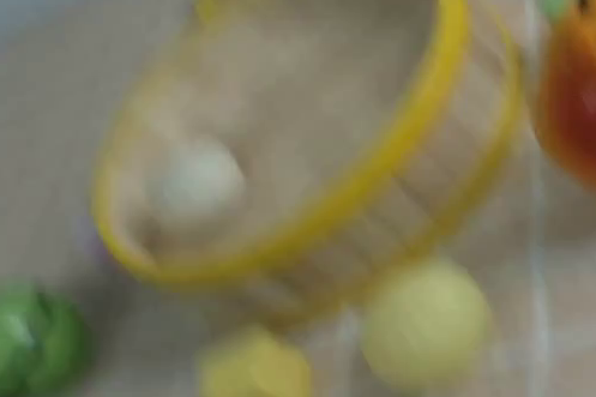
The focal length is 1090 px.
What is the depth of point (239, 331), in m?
0.52
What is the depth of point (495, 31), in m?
0.50
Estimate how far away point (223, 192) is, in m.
0.51
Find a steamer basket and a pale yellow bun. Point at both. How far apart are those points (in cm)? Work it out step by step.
Steamer basket: at (435, 55), depth ≈ 44.6 cm
Pale yellow bun: at (426, 325), depth ≈ 41.0 cm
Offset across the image ≈ 10.7 cm
Depth offset = 44.6 − 41.0 = 3.6 cm
Total distance = √(offset across the image² + depth offset²) = √(10.7² + 3.6²) = 11.3 cm
